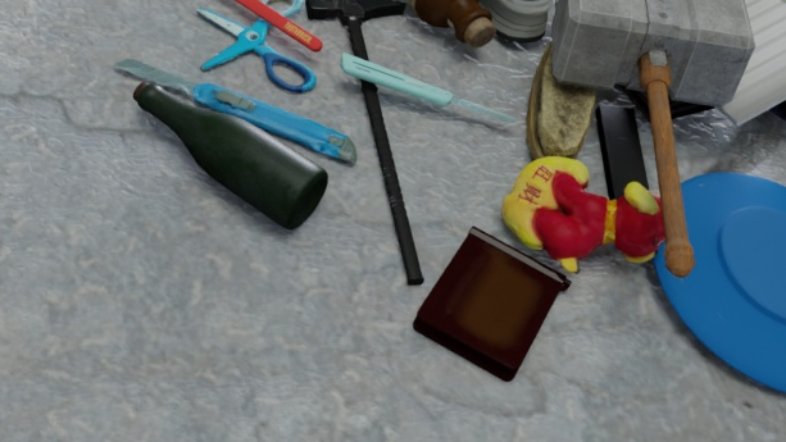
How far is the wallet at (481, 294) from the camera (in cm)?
91.2
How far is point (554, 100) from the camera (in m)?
1.057
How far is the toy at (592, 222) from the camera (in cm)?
96.0
